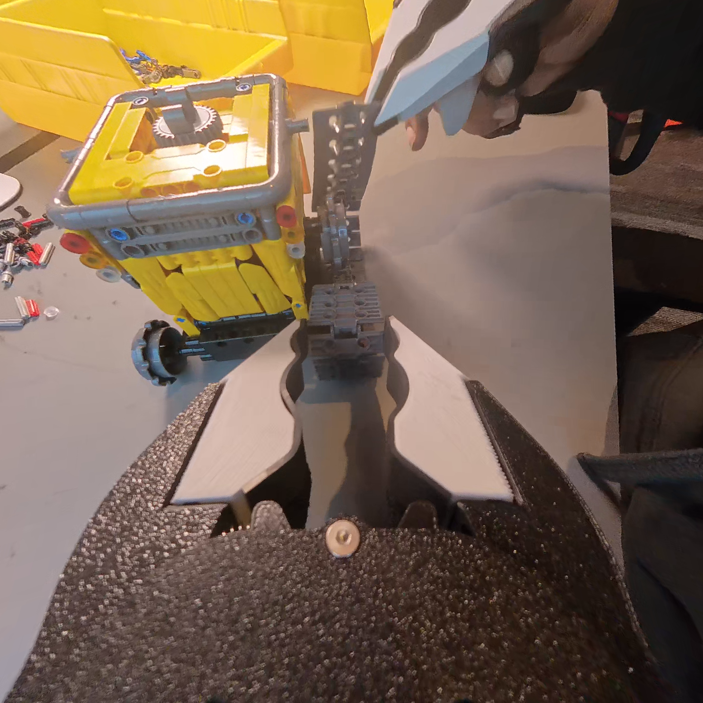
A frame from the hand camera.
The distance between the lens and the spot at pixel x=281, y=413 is 8.3 centimetres.
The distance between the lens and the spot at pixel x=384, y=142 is 32.1 centimetres.
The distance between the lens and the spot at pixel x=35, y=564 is 14.6 centimetres.
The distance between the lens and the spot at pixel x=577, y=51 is 19.6 centimetres.
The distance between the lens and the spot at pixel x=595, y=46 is 20.6 centimetres.
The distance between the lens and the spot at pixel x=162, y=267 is 12.3 centimetres.
